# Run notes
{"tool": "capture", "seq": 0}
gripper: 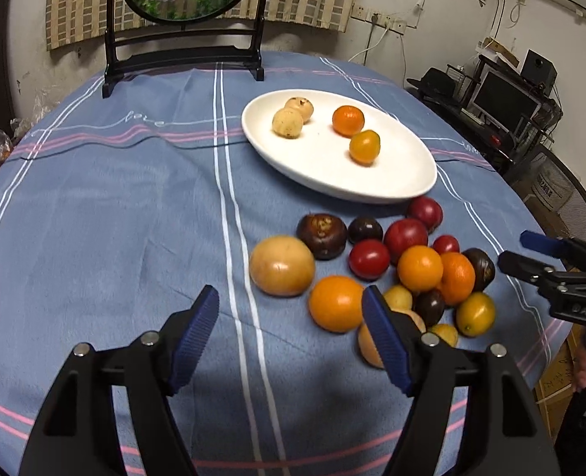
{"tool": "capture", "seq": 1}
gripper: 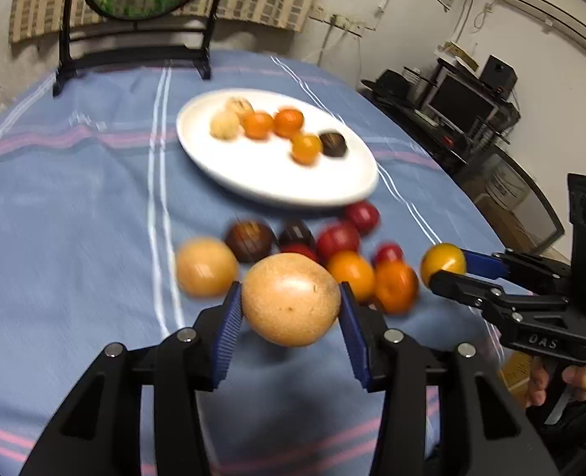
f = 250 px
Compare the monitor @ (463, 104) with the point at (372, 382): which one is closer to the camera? the point at (372, 382)
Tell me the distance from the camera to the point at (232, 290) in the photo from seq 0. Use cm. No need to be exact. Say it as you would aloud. seventeen centimetres
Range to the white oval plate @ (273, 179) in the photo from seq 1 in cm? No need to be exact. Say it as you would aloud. twenty-seven centimetres
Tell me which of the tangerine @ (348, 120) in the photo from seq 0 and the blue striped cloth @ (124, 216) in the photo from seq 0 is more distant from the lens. the tangerine
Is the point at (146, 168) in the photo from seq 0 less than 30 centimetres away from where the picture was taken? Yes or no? yes
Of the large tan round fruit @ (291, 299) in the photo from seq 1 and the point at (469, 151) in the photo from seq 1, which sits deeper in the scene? the point at (469, 151) in the photo from seq 1
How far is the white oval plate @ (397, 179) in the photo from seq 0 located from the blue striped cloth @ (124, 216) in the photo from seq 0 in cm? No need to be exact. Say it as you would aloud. thirty centimetres
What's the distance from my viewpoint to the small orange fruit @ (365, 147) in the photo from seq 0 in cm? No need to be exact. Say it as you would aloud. twenty-eight centimetres
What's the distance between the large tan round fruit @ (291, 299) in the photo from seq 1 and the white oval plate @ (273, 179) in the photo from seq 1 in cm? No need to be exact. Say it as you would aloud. nineteen centimetres
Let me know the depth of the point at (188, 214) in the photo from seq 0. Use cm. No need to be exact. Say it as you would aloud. twenty centimetres
